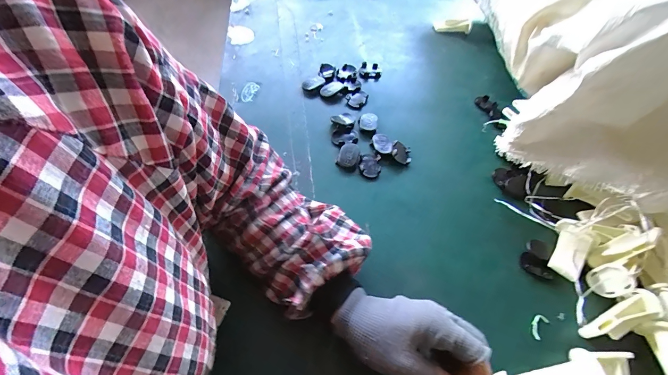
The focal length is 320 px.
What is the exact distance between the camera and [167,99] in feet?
0.652

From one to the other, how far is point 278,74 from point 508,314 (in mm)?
507

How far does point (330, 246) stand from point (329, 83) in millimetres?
346

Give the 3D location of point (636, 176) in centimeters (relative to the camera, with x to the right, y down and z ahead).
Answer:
(34.7, -1.3, 36.1)

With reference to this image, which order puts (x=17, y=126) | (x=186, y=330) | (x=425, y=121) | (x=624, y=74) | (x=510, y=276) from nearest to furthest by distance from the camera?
(x=17, y=126) → (x=186, y=330) → (x=624, y=74) → (x=510, y=276) → (x=425, y=121)

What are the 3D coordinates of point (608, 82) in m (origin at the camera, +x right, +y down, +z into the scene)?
(0.279, -0.107, 0.320)

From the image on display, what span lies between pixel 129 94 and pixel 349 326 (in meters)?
0.242

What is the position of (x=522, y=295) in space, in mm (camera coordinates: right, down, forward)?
(226, 129, 378)

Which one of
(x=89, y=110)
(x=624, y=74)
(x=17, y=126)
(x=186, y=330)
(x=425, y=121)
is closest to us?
(x=17, y=126)

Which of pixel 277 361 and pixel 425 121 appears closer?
pixel 277 361

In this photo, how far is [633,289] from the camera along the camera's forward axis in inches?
14.09

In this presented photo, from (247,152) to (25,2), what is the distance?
0.185m

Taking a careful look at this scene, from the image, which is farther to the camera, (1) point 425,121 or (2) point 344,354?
(1) point 425,121

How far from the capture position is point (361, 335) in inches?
10.80

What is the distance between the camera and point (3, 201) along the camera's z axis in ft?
0.404

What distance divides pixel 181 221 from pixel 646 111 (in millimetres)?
485

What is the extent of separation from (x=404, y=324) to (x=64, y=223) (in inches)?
9.60

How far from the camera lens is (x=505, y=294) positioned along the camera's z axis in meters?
0.375

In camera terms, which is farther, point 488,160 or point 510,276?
point 488,160

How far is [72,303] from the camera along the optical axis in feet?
0.487

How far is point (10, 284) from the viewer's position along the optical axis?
12.7 cm

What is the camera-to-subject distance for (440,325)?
0.268 m

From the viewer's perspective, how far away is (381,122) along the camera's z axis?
0.545 m
